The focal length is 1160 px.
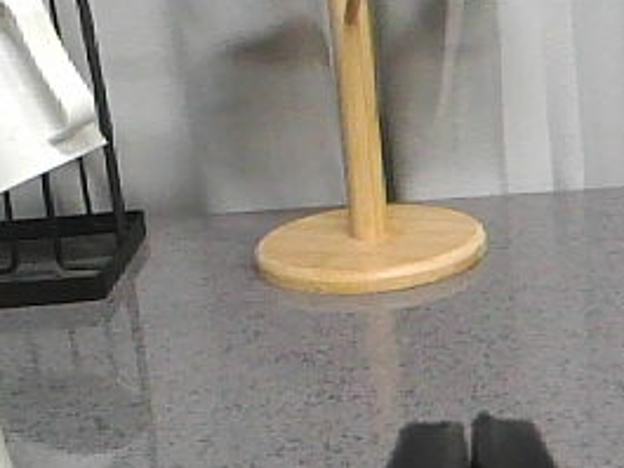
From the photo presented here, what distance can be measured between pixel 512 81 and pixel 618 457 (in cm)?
38.9

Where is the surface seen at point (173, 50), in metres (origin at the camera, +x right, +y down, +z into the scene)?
(-0.090, -0.121, 0.785)

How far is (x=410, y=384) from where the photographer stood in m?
0.50

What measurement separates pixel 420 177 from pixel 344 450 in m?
0.37

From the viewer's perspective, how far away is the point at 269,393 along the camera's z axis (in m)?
0.50

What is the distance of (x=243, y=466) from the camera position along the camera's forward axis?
44.1 cm

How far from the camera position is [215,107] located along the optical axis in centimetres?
79.6

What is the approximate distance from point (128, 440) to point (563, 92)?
1.343 feet

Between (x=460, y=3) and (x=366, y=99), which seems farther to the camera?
(x=460, y=3)

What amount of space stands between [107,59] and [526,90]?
0.916ft

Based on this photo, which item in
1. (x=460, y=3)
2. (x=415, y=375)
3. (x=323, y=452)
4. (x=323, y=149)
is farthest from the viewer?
(x=323, y=149)

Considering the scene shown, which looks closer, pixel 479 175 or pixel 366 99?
pixel 366 99

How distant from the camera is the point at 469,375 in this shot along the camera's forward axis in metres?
0.50

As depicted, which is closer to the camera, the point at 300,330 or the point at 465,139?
the point at 300,330

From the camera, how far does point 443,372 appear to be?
503 millimetres

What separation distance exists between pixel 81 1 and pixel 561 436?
397mm

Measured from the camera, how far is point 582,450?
420mm

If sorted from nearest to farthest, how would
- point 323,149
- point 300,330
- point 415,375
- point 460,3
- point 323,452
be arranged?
point 323,452 < point 415,375 < point 300,330 < point 460,3 < point 323,149

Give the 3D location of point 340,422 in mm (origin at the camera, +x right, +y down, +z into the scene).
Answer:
(11, 76, 468)

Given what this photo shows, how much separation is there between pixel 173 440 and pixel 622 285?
247 mm

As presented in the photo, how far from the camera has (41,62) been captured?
0.61 metres

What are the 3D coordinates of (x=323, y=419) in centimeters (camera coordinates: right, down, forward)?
(0.5, 7.5, 47.3)

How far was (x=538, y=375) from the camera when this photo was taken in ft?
1.60
